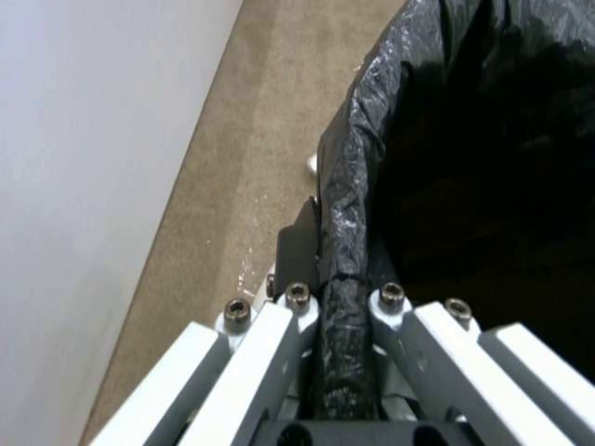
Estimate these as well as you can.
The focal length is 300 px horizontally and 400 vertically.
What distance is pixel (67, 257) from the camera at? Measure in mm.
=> approximately 387 mm
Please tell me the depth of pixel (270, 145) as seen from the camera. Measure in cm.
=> approximately 77.9 cm
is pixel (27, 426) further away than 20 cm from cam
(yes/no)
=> yes
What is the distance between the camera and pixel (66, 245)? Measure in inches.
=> approximately 15.1 in
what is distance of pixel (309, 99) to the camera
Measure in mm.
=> approximately 882 mm
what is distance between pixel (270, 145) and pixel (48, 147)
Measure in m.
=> approximately 0.491 m
